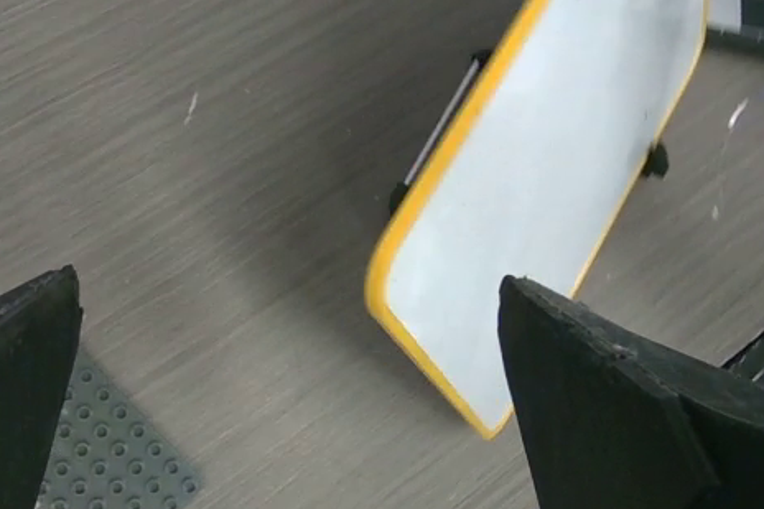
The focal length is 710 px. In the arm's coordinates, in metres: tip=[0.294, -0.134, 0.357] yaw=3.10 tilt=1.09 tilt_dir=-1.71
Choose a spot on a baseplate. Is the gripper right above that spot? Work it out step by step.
Baseplate: at (121, 483)
Going straight down, the gripper lands at: (201, 330)
Gap right in the image ≈ -0.049 m
Gap up in the image ≈ -0.096 m
Image right, in the arm's axes = (cos(yaw), sin(yaw)) = (cos(3.10), sin(3.10)) = (-0.999, 0.042)
Image up, in the arm's axes = (-sin(yaw), cos(yaw)) = (-0.042, -0.999)
Move = gap right × image right + gap up × image up = -0.049 × (-0.999, 0.042) + (-0.096) × (-0.042, -0.999) = (0.053, 0.094) m
New position = tip + move = (0.294, -0.134) + (0.053, 0.094) = (0.347, -0.040) m
Distance to move = √(0.053² + 0.094²) = 0.108 m
Lined up (within 0.02 m)? 0.108 ≥ 0.02, so no
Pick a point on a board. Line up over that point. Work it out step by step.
Board: at (517, 193)
Going straight down, the gripper lands at: (201, 330)
Gap right in the image ≈ 0.144 m
Gap up in the image ≈ 0.062 m
Image right, in the arm's axes = (cos(yaw), sin(yaw)) = (cos(3.10), sin(3.10)) = (-0.999, 0.042)
Image up, in the arm's axes = (-sin(yaw), cos(yaw)) = (-0.042, -0.999)
Move = gap right × image right + gap up × image up = 0.144 × (-0.999, 0.042) + 0.062 × (-0.042, -0.999) = (-0.146, -0.056) m
New position = tip + move = (0.294, -0.134) + (-0.146, -0.056) = (0.148, -0.190) m
Distance to move = √((-0.146)² + (-0.056)²) = 0.156 m
Already lined up (within 0.02 m)? 0.156 ≥ 0.02, so no
